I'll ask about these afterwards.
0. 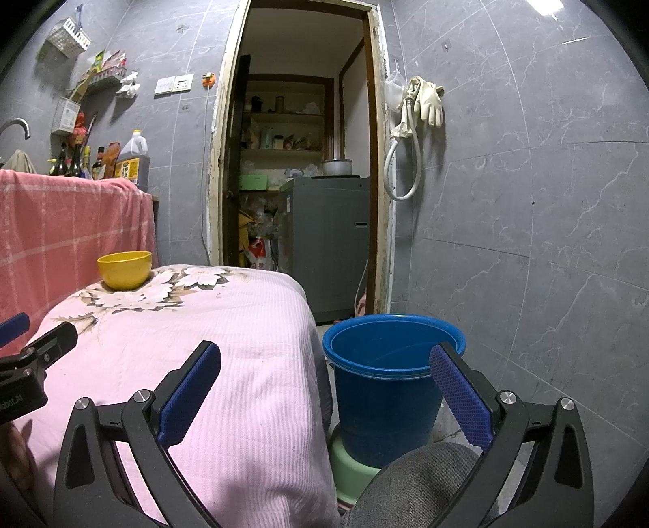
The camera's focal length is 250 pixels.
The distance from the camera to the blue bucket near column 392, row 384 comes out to 31.9 cm.
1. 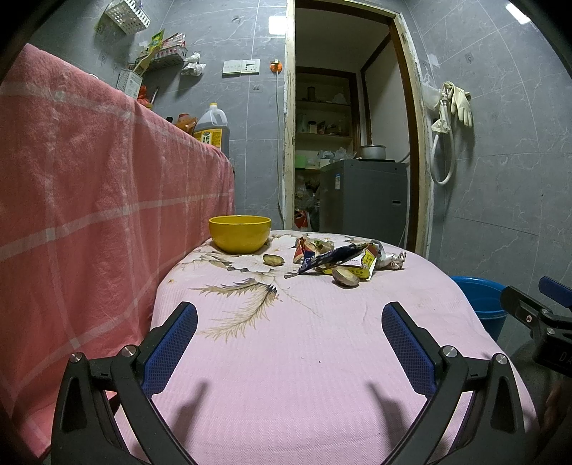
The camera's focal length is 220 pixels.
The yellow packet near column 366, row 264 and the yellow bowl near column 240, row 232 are 23.8 cm apart.
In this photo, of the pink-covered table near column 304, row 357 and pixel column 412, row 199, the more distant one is pixel column 412, row 199.
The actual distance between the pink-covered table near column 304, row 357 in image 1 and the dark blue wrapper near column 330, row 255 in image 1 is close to 17.8 cm.
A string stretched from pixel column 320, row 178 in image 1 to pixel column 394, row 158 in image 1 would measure 62.4 cm.
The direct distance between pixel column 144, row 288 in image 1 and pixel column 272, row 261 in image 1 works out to 21.7 cm.
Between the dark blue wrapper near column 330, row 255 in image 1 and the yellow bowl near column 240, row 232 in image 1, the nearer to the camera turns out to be the dark blue wrapper.
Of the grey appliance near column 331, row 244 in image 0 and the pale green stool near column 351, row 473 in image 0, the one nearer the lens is the pale green stool.
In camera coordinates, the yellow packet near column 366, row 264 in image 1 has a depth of 29.2 cm.
